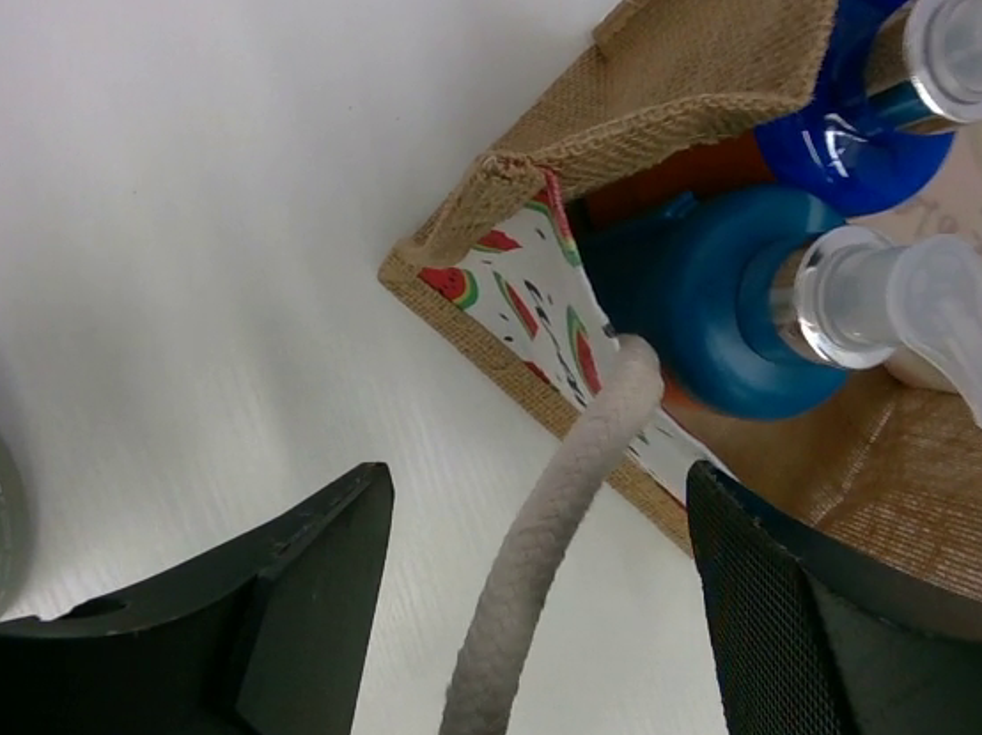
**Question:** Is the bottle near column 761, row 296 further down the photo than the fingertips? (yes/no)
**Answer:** no

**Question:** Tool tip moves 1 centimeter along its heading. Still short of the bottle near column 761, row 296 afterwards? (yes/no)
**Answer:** yes

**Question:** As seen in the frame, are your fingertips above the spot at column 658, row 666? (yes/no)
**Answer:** yes

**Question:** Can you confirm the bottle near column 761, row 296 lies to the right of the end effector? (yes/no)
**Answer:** yes

